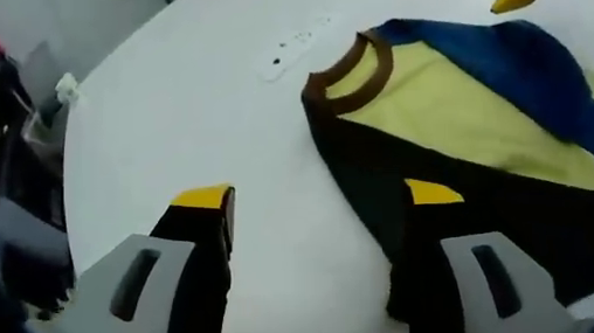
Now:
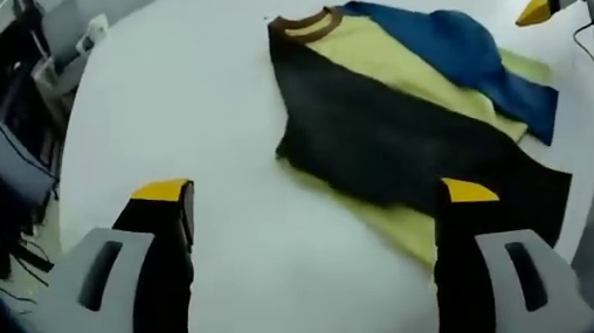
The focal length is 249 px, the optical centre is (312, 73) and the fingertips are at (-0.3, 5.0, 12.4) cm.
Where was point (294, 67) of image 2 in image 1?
[361, 172]
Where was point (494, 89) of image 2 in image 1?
[592, 136]
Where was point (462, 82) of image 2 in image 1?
[567, 137]
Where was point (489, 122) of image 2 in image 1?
out of view
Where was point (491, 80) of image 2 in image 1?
[589, 123]
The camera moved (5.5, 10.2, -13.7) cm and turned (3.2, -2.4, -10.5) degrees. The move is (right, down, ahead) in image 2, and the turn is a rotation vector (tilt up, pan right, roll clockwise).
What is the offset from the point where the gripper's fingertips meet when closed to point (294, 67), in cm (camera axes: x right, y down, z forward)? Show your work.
Match in image 1: (361, 172)
Lens distortion: small
With the camera's turn undone = (361, 172) rotated by (-3.2, 2.4, 10.5) degrees = (352, 198)
Disparity in y = 198 - 67 = 131 px
Pixels from centre = 198 - 73 = 125 px
Depth = (focal length · move down - pixels from centre · move ahead) / disparity = (249 · 10.2 - 125 · (-13.7)) / 131 = (2539.8 - (-1712.5)) / 131 = 4252.3 / 131 = 32.5 cm
Right of the camera = (x - centre x) · depth / focal length = (294 - 312) · 32.5 / 249 = -2.3 cm
Down from the camera = (y - centre y) · depth / focal length = (67 - 73) · 32.5 / 249 = -0.8 cm
From the fingertips = (right, down, depth) - fingertips = (-2.3, -0.8, 32.5) - (-0.3, 5.0, 12.4) = (-2.0, -5.8, 20.1) cm
Would closing now pinch that exact spot? no
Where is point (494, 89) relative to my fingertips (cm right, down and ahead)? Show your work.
Match in image 1: (592, 136)
Lens distortion: too large to triangulate
Estimated depth ≈ 22.8 cm
Right of the camera ≈ 20.8 cm
Down from the camera ≈ 1.8 cm
From the fingertips = (right, down, depth) - fingertips = (20.8, 1.8, 22.8) - (-0.3, 5.0, 12.4) = (21.1, -3.2, 10.4) cm
Would closing now pinch that exact spot? no
